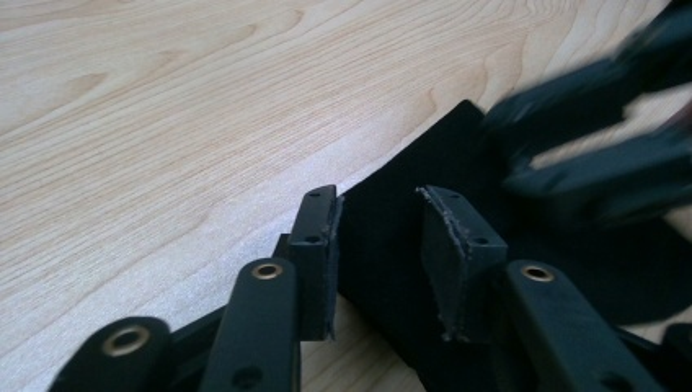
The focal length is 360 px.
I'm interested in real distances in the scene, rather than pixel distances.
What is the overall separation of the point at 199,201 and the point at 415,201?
81 mm

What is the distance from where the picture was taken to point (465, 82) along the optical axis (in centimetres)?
20.6

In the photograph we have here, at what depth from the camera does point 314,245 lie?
0.07 m

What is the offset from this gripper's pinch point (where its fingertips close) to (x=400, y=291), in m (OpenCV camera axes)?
(0.006, 0.020, -0.013)

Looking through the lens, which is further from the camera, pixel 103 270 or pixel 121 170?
pixel 121 170

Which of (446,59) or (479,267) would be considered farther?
(446,59)

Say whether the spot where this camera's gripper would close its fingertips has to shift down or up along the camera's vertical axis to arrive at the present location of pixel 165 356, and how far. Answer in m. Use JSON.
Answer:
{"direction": "down", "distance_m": 0.018}

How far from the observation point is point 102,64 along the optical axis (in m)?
0.17

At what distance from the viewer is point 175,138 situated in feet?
0.50

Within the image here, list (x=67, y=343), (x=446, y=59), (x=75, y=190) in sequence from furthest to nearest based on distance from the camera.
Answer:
(x=446, y=59) → (x=75, y=190) → (x=67, y=343)

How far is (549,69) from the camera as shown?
228 mm

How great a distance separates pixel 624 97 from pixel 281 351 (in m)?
0.11

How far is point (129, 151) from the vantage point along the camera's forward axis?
5.68 inches

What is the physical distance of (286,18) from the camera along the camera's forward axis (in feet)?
0.70

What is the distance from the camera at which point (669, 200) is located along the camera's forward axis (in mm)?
70

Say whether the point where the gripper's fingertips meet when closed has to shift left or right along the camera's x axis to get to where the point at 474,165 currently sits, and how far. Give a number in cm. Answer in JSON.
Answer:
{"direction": "right", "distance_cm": 3.7}

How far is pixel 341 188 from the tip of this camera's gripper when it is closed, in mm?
40

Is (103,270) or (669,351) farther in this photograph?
(103,270)

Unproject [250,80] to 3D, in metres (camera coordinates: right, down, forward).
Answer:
(-0.048, -0.058, 0.178)

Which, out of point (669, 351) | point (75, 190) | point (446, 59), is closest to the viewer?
point (669, 351)

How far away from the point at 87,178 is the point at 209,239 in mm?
55

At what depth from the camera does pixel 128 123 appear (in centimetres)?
15.2

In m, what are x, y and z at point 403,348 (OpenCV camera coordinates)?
(0.016, 0.042, 0.097)

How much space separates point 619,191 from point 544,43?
0.22 meters

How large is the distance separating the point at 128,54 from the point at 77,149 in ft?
0.20

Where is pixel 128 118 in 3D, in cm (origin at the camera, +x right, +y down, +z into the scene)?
(-9.5, -3.4, 15.3)

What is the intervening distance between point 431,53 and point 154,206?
176 mm
